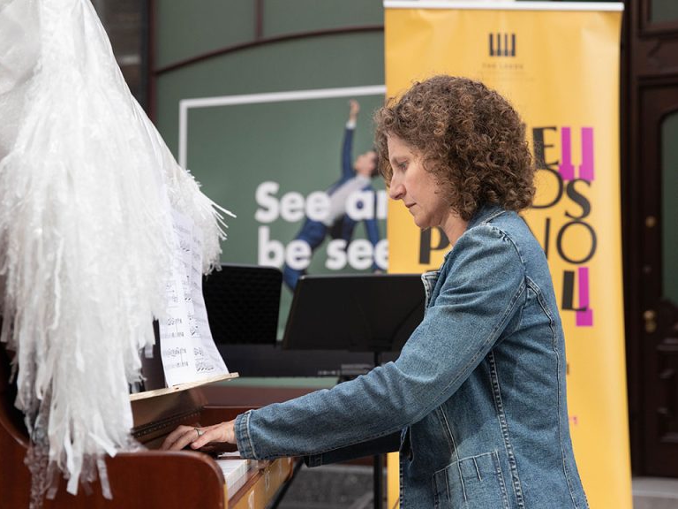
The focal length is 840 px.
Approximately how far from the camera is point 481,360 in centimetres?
142

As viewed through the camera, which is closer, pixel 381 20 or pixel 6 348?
pixel 6 348

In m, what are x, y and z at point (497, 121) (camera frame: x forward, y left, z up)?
(1.55, -0.29, 0.25)

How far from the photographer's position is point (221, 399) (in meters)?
5.19

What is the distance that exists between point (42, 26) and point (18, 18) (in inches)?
2.6

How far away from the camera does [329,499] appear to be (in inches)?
191

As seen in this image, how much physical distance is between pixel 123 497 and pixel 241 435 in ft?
0.72

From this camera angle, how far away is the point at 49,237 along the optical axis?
1.25m

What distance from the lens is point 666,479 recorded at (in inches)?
192

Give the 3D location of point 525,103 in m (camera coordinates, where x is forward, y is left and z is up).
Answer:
(3.28, -0.73, 0.59)

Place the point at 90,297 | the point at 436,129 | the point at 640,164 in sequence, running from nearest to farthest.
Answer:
the point at 90,297
the point at 436,129
the point at 640,164

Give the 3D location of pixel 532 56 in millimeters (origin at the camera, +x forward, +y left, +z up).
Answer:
(3287, -763, 781)

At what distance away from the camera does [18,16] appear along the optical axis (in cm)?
140

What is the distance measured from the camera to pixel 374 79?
504 centimetres

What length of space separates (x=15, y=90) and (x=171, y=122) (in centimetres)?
410

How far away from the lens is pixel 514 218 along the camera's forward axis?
1522mm

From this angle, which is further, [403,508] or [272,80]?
[272,80]

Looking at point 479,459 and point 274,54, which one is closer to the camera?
point 479,459

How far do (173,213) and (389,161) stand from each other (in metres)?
0.44

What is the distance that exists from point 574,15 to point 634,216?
204 cm

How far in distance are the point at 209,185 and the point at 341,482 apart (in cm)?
200

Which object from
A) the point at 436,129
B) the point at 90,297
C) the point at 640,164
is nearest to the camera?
the point at 90,297

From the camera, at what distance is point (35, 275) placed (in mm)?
1248
